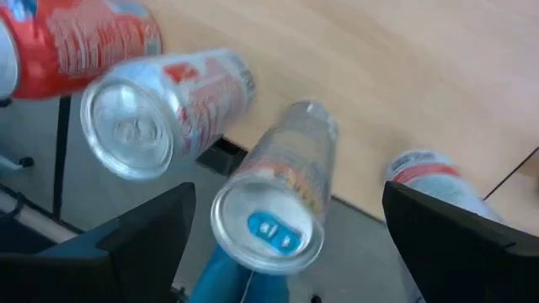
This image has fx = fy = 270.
axial distance tip to the red can near column 66, row 37 (cm): 7.3
axial distance tip to the silver canned beverage near column 162, row 106 (cm): 3.3
the red can near column 66, row 37 L/R: left
the silver canned beverage near column 162, row 106 horizontal side vs hand: left
the silver canned beverage near column 162, row 106 offset above or below gripper aim (wrist camera) (cm): 3.0 up
